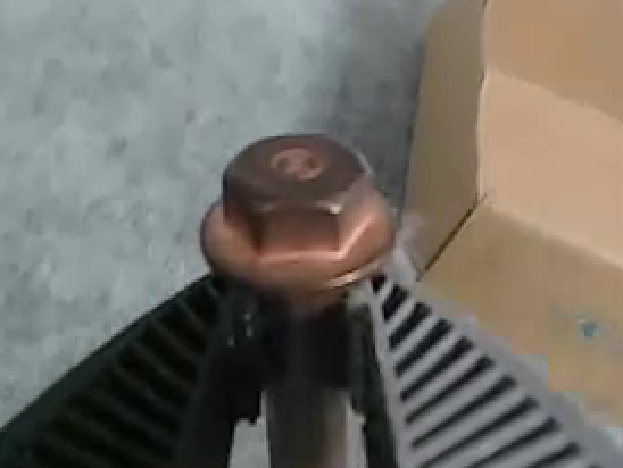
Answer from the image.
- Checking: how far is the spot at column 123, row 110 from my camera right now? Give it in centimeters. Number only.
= 29.6
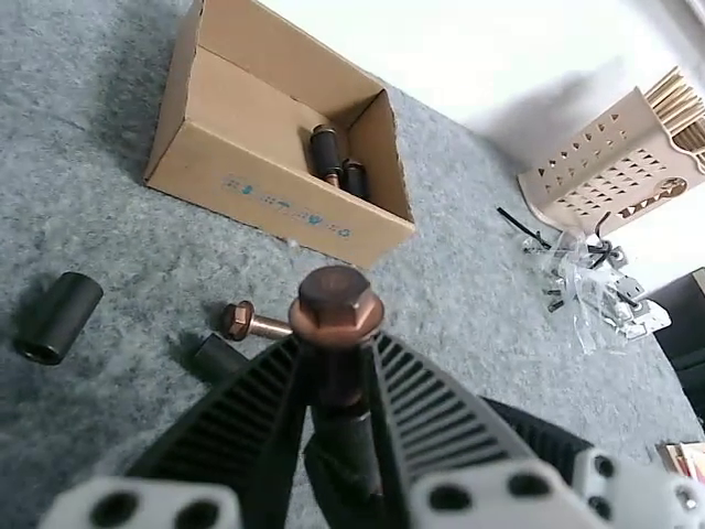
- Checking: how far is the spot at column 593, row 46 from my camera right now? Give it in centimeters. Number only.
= 50.7
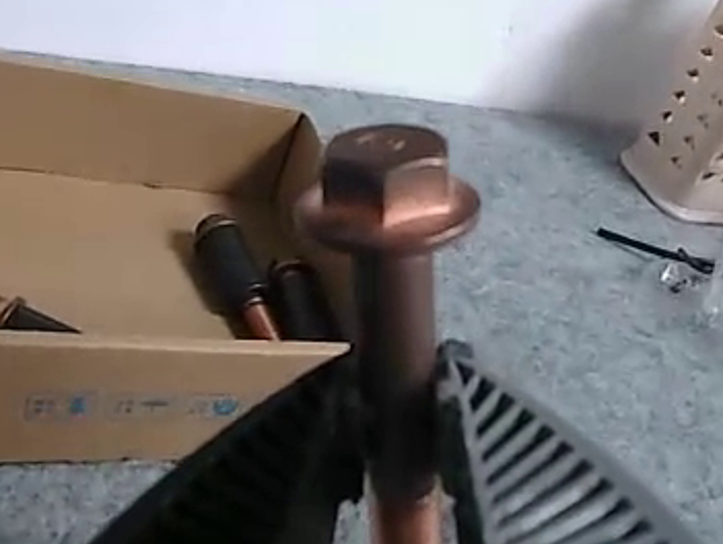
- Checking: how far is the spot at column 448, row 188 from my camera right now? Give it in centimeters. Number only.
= 11.4
